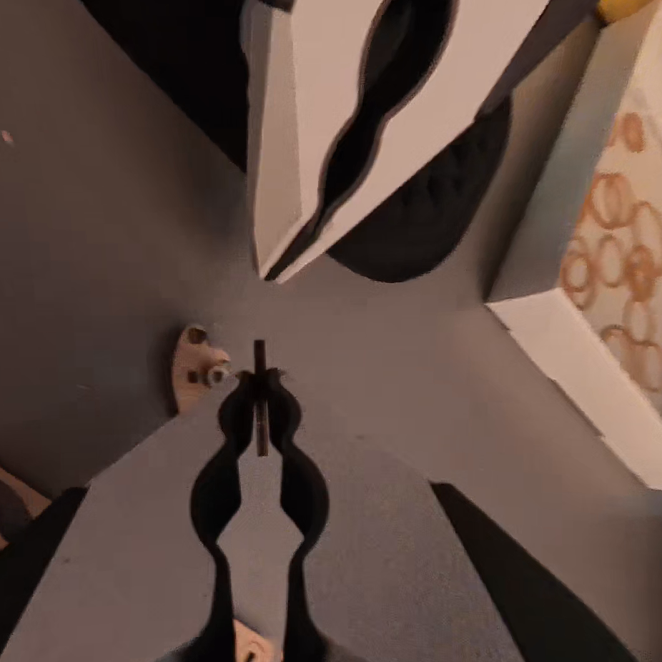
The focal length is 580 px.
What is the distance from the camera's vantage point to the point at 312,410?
0.377ft

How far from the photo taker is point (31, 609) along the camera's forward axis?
6.5 centimetres

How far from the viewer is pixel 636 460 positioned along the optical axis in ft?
1.048

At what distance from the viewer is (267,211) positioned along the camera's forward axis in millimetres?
154

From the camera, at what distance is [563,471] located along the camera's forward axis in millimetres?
291

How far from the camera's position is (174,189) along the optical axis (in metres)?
0.181

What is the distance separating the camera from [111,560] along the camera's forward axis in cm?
7.4

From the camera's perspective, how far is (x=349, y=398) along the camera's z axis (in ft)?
0.696
